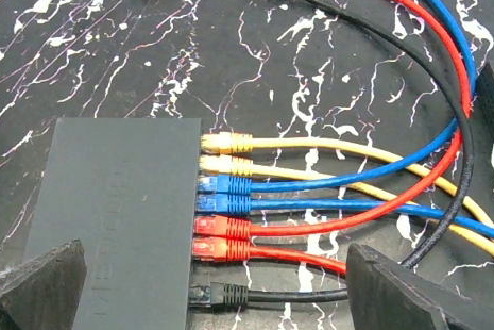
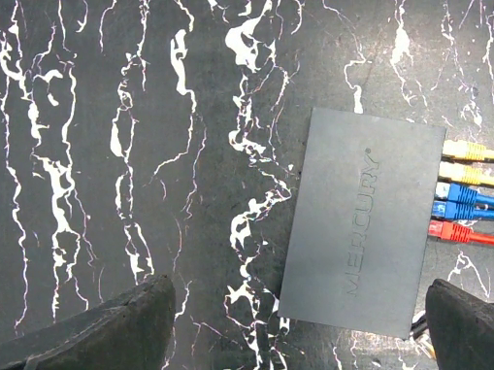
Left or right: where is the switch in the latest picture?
Right.

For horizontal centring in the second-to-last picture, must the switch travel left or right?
Right.

